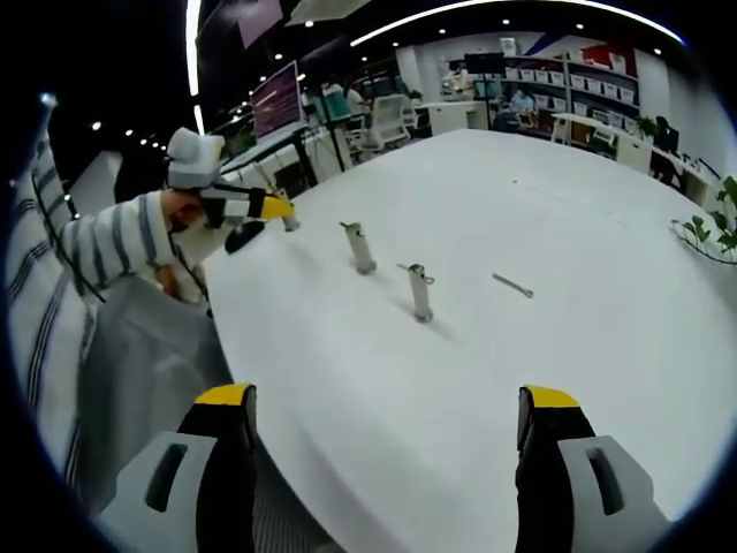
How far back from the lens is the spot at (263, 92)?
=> 622 millimetres
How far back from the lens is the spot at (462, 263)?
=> 285 millimetres
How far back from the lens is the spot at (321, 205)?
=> 524 millimetres
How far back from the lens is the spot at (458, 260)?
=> 291 millimetres
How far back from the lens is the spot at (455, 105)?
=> 2661 millimetres
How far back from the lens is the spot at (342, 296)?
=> 289 millimetres
